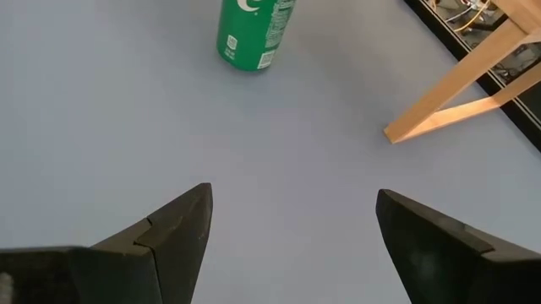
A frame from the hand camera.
Please determine how far apart the point at (397, 104) and the point at (445, 132) are. Measure in millimetres. 75 mm
Is the point at (21, 220) at less than 100 mm from the camera? no
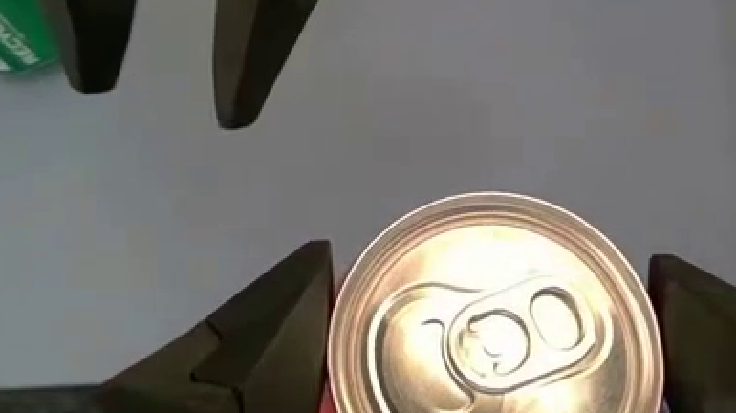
Please determine how far apart the point at (421, 327) and the point at (108, 171) are. Measure in millimetres. 243 mm
Is the point at (243, 259) at less than 430 mm from the camera? yes
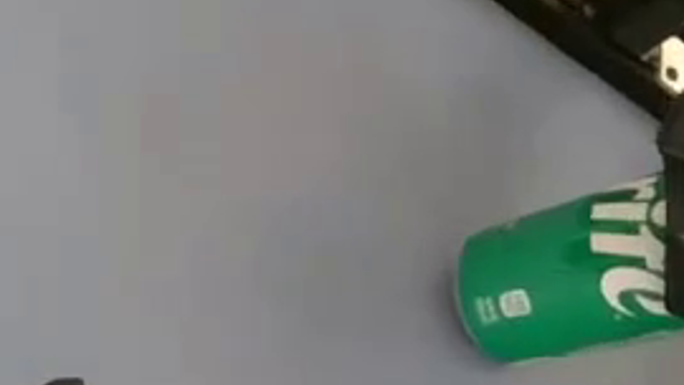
Please determine how far apart the point at (399, 335) and the point at (480, 338) are. Measure in millimetres. 36 mm
Is the point at (480, 338) at less than 900 mm from the camera? yes
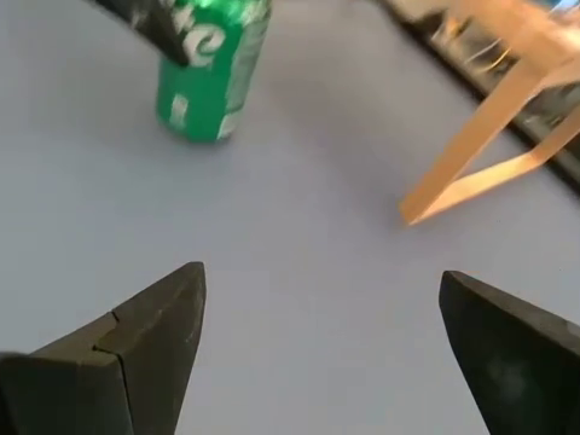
Please determine how far apart the point at (178, 104) and the point at (470, 319) are. Measure in millimetres. 256 mm
Is the point at (94, 270) at less than 100 mm from the camera? no
